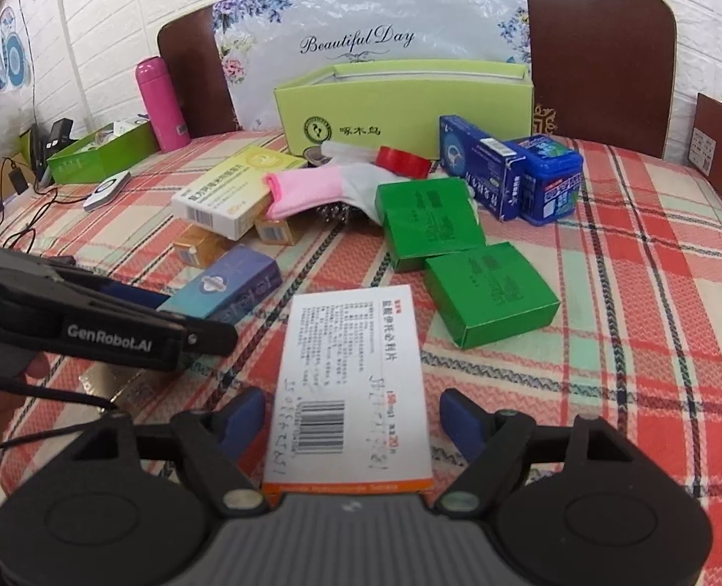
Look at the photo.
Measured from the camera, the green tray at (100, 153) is 0.507 m away.
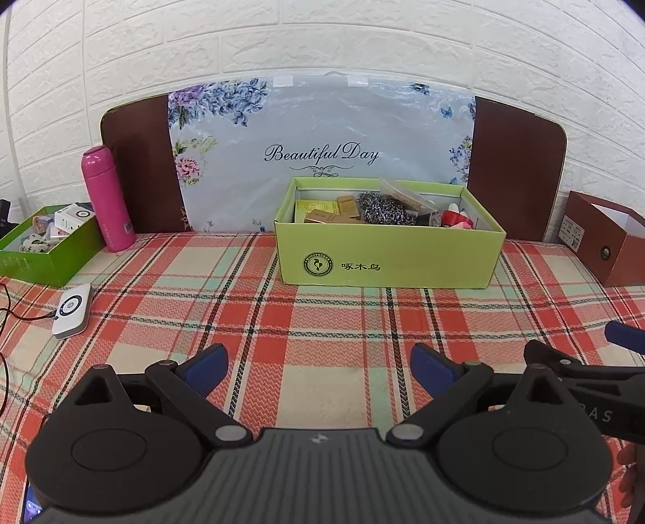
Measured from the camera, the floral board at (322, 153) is 0.430 m away.
